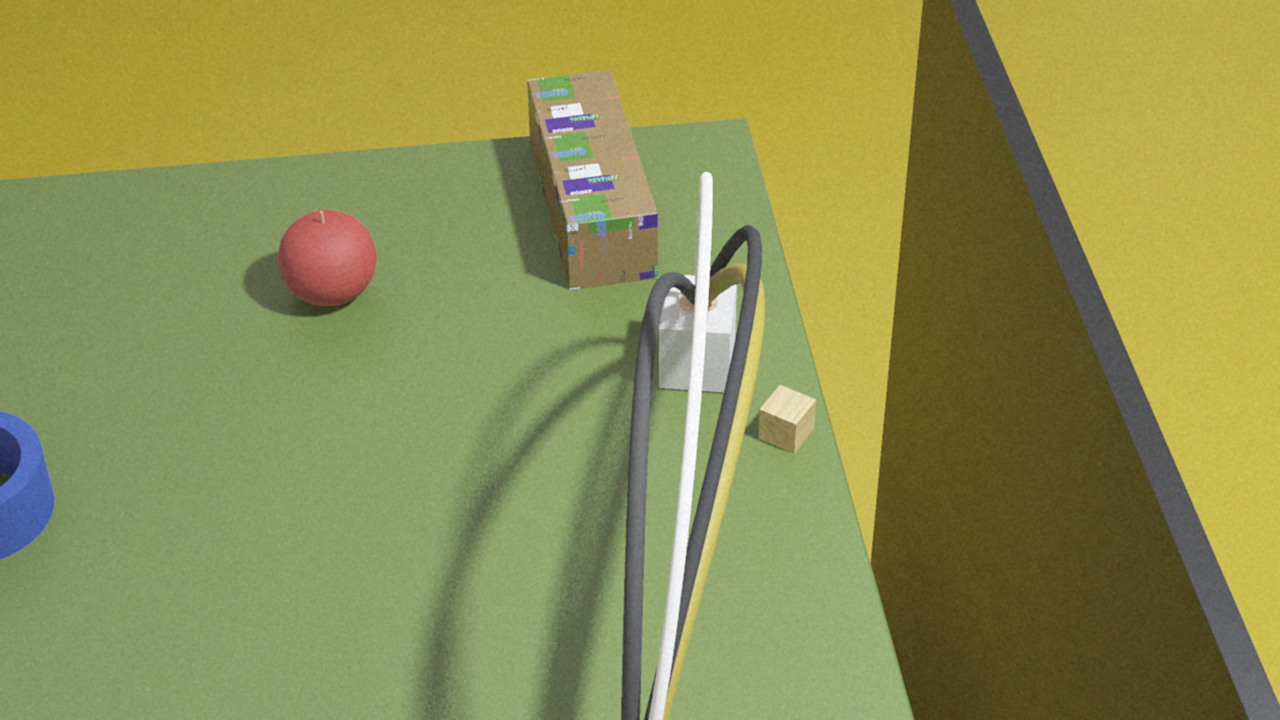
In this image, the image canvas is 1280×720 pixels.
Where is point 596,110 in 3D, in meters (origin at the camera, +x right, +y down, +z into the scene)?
(-0.034, -0.197, 1.779)

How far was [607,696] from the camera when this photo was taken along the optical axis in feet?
4.680

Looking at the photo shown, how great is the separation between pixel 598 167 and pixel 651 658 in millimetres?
439

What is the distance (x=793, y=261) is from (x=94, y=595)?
148.8 centimetres

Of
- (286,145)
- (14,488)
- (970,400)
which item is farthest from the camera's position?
(286,145)

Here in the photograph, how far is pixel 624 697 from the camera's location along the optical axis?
123.4 centimetres

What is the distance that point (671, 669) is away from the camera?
1.252 metres

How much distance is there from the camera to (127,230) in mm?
1774

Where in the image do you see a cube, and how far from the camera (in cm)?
[787, 419], 157.0 cm

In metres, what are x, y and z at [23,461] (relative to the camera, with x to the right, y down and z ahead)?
(-0.416, 0.068, 1.517)

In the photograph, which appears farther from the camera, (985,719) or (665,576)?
(985,719)

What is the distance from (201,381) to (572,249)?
29.1 cm

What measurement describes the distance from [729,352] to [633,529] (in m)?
0.388

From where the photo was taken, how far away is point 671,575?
3.999ft

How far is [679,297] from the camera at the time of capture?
5.279ft

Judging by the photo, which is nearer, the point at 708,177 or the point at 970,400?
the point at 708,177

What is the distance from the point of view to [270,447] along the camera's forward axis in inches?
62.75

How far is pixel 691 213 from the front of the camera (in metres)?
1.786
